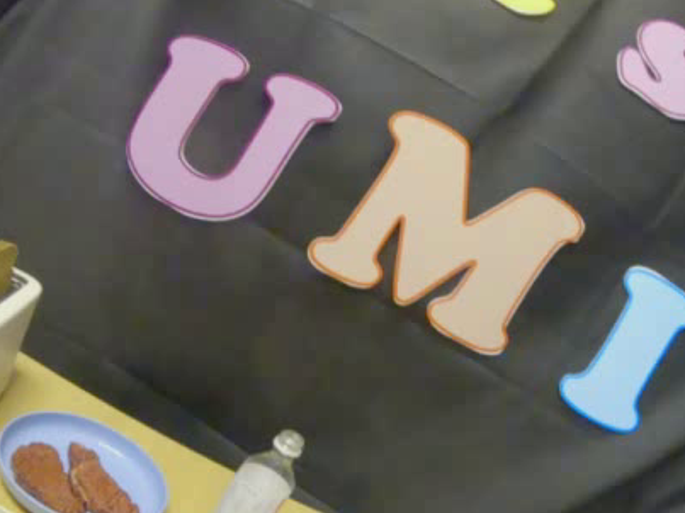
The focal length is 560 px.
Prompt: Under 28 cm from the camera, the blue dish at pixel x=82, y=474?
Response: no

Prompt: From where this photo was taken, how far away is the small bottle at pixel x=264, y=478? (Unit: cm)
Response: It's 50.9 cm away.

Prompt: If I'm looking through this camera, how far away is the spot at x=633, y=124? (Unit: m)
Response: Somewhere near 0.826 m.

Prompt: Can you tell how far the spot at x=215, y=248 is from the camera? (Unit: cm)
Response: Close to 84.0 cm.

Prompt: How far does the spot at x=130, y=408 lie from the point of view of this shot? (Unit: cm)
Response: Depth: 84.9 cm.

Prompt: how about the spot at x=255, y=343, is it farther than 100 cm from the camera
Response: no

